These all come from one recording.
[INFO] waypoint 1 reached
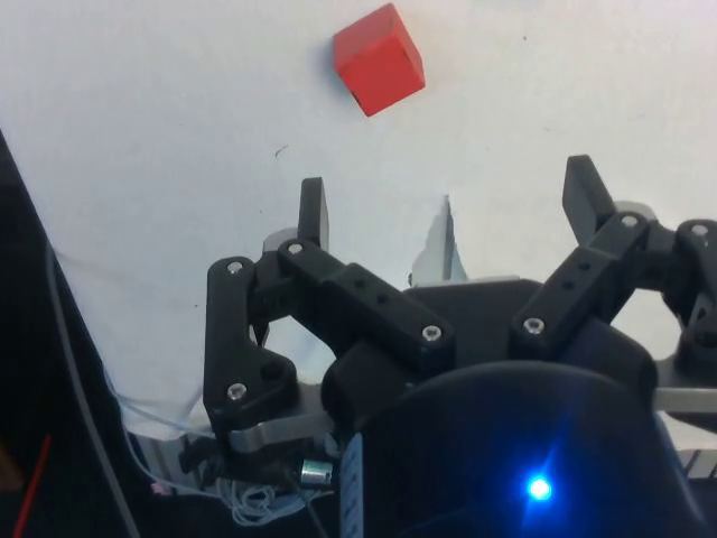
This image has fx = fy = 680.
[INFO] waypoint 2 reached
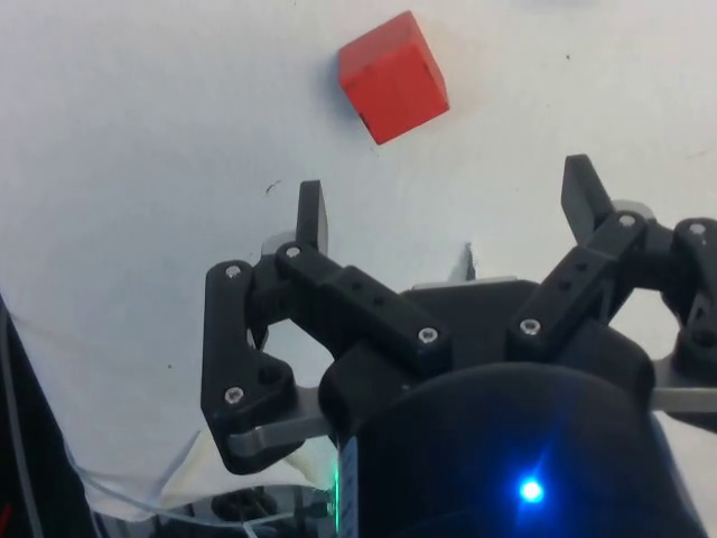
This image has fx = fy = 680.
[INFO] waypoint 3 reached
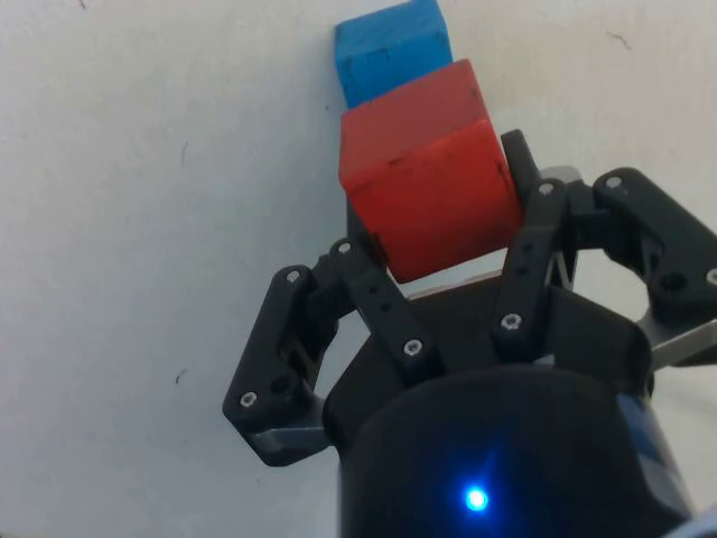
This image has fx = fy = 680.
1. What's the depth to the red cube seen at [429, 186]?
~0.191m
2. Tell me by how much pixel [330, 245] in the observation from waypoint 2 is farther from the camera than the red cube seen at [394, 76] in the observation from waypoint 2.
~0.142m
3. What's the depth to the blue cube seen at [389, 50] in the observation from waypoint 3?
~0.285m
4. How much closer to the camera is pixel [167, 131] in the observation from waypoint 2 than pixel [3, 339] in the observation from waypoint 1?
0.848m
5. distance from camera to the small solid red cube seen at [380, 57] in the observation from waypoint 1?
~0.470m
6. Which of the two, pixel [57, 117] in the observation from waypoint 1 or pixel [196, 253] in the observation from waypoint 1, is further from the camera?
pixel [196, 253] in the observation from waypoint 1
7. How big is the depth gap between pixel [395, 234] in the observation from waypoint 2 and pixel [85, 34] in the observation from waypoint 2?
~0.095m
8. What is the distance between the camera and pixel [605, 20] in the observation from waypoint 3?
~0.329m
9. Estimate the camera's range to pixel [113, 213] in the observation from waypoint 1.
~0.630m
